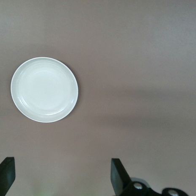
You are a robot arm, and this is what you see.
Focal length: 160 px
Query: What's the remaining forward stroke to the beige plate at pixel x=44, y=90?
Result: The fingertips would draw level with the beige plate at pixel x=44, y=90 after a forward move of 35.1 cm.
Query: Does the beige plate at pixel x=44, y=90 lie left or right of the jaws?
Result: With respect to the fingers, the beige plate at pixel x=44, y=90 is located on the left.
